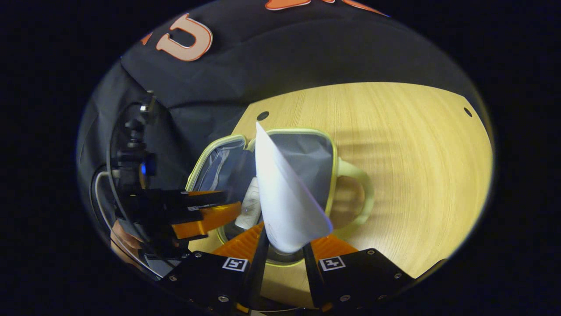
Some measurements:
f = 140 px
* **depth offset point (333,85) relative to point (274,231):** 32.8 centimetres
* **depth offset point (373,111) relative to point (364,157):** 4.2 centimetres
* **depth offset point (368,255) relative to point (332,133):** -28.6 centimetres
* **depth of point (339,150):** 31.2 centimetres
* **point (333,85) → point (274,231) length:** 55.7 centimetres
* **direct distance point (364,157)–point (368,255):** 26.2 centimetres
